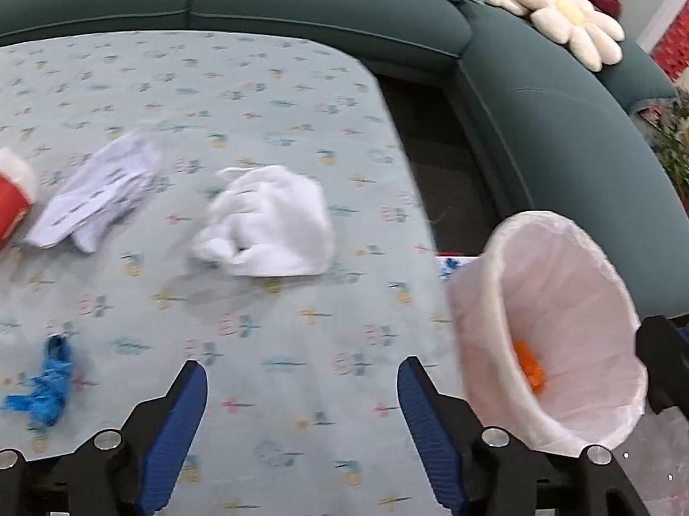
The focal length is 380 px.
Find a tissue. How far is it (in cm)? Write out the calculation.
Position in the image: (268, 223)
Edge pixels: (204, 224), (330, 219)
Size in pixels = sqrt((330 - 204)**2 + (224 - 219)**2) = 126 px
Actual size ~ 8.6 cm
Depth = focal length * actual size / size in pixels = 380 * 8.6 / 126 = 25.9 cm
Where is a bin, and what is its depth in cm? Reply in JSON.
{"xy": [554, 333], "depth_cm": 40.4}
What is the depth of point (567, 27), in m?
0.878
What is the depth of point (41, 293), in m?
0.216
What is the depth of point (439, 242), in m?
0.897
